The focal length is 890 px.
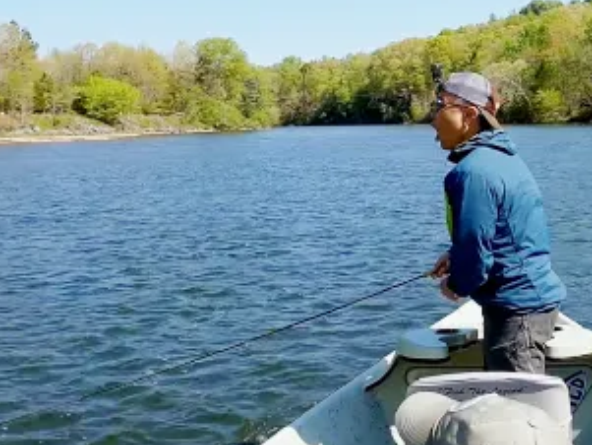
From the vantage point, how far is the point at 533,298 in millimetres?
4810

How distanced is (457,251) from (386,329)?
25.4 ft

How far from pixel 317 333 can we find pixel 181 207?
17705mm

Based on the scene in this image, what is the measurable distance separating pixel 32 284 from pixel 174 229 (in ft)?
23.4

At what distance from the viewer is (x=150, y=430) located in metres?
9.20

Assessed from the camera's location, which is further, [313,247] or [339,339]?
[313,247]

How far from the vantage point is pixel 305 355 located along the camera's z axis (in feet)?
37.1

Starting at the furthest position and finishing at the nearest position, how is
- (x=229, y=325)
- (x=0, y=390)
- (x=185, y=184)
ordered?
(x=185, y=184) > (x=229, y=325) > (x=0, y=390)

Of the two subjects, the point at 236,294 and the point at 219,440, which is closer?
the point at 219,440

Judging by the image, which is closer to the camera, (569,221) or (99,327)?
(99,327)

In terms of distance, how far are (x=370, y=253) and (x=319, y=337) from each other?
659 cm

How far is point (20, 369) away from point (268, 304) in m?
3.92

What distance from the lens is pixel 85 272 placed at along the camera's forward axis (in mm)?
17991

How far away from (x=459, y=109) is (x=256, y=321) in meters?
8.93

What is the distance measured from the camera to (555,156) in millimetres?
41772

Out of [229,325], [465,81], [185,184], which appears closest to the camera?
[465,81]

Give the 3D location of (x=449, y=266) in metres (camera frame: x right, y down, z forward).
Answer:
(0.85, 0.25, 4.91)

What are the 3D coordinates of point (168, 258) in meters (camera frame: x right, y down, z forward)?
(-2.50, 0.68, 19.28)

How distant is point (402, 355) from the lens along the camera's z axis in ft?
21.3

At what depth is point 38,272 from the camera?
1825cm

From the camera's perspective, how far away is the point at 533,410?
2010 mm

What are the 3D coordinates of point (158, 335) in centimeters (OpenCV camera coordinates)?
(-176, 147, 1284)

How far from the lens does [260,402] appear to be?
973 cm
